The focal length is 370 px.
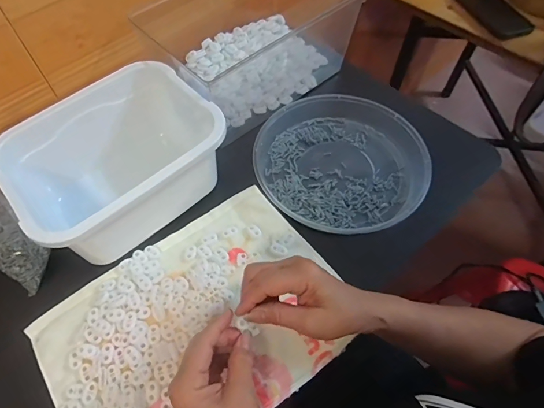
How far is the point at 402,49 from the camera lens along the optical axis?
1173mm

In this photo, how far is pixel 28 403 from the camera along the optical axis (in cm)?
45.5

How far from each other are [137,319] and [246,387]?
182 millimetres

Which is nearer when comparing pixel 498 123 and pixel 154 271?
pixel 154 271

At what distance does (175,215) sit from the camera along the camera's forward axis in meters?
0.492

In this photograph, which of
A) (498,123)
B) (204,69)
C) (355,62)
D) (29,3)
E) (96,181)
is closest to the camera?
(29,3)

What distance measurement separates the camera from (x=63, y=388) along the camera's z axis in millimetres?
382

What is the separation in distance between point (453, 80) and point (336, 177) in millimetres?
1365

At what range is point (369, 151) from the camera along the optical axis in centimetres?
56.3

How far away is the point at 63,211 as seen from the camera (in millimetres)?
503

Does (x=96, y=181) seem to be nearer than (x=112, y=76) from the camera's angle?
No

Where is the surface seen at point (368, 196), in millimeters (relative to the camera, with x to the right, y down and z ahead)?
(133, -11, 521)

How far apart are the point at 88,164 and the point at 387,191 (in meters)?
0.432

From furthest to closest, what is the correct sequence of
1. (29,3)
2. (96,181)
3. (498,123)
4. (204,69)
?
(498,123) > (204,69) > (96,181) > (29,3)

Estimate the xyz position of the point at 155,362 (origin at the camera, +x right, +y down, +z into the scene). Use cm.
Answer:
(-12.9, 17.6, 39.6)

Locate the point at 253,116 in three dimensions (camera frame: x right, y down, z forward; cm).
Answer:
(-3.1, -14.4, 60.0)

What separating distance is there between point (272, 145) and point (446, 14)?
53.1cm

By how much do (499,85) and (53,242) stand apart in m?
1.591

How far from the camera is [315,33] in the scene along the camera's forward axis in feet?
2.225

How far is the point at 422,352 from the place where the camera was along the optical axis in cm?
39.7

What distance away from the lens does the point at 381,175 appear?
542 mm

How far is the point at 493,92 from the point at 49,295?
1.596 meters

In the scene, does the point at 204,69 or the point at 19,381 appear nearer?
the point at 19,381
